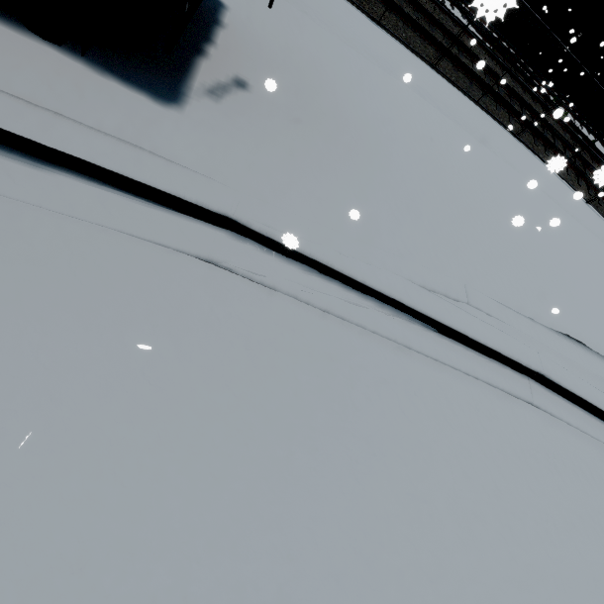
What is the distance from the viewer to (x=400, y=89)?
657cm

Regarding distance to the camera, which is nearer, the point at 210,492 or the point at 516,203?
the point at 210,492

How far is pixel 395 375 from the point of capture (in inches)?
139

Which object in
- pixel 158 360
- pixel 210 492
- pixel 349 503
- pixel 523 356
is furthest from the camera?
pixel 523 356

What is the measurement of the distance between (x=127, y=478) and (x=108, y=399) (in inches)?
20.5

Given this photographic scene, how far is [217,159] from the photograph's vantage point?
320 centimetres

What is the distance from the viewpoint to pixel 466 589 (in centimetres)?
288

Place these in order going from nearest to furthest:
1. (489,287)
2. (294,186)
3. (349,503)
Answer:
(349,503) < (294,186) < (489,287)

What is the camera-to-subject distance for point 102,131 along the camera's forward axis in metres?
2.67

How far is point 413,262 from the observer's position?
4.06 metres

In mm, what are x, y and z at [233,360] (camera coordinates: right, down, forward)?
(-583, 497, 2682)

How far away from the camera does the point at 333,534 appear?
251 cm

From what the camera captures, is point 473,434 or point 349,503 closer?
point 349,503

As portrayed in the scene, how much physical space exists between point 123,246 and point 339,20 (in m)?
7.60

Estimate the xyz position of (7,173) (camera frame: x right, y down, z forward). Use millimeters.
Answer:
(-2202, -959, 2340)

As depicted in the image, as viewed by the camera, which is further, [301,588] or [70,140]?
[70,140]

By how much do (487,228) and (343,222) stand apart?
3.53m

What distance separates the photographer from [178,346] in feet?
8.28

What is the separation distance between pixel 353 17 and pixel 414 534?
1009 cm

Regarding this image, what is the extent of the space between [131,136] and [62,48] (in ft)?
3.41

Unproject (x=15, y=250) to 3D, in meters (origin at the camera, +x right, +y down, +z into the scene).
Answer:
(-2.03, -0.37, 2.23)

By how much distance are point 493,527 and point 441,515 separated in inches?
29.3

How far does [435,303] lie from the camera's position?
12.9ft
